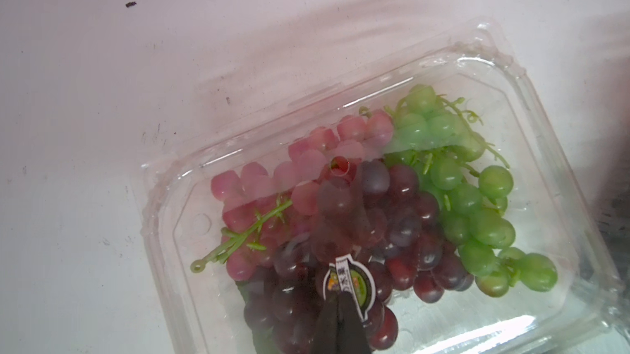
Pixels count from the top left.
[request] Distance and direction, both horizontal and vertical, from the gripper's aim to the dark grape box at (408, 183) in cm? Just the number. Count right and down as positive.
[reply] 3.9, -0.3
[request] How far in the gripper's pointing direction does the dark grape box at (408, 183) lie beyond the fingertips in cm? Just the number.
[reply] 6.7
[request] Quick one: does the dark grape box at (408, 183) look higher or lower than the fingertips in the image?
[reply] higher
